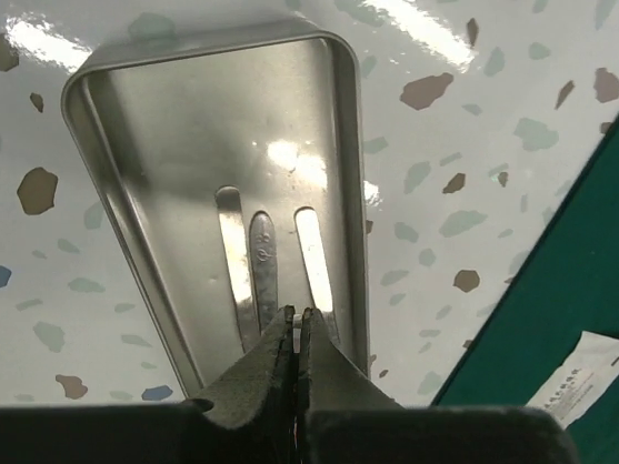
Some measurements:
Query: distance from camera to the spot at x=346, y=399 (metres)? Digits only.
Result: 0.07
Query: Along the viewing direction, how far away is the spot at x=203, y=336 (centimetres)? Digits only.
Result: 22
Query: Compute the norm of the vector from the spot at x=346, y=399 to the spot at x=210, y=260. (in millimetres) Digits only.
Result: 130
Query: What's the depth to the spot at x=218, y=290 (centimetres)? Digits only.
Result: 20
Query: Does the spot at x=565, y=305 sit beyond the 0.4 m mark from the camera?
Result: No
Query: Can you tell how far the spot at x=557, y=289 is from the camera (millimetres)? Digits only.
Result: 254
